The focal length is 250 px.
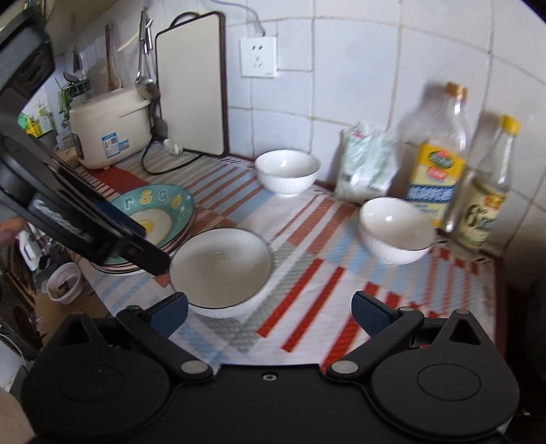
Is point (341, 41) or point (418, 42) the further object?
point (341, 41)

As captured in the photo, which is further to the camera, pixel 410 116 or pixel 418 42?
pixel 410 116

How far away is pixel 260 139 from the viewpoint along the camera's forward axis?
0.556m

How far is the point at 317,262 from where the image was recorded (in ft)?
1.153

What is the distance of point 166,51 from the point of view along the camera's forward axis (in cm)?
50.6

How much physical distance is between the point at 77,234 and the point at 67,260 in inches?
70.02

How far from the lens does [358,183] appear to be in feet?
1.360

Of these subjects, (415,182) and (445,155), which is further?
(415,182)

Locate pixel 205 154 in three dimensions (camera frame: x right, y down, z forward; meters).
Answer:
(-0.163, -0.212, 0.619)

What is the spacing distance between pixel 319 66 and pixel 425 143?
230mm

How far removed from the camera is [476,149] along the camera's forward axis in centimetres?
28.8

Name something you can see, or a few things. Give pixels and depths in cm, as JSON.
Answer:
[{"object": "rice cooker", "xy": [108, 126], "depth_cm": 55.2}, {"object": "table", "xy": [307, 273], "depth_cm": 33.8}, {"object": "leaning cutting board", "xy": [190, 85], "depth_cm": 52.6}]

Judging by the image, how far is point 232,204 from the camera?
0.458 meters

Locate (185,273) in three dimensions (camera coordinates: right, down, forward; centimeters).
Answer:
(-9.7, 4.3, 28.4)

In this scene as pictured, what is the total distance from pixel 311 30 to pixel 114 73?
2.674 ft

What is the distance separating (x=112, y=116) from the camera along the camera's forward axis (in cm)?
54.7

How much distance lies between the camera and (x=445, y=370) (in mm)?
47

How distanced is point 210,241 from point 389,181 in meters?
0.303
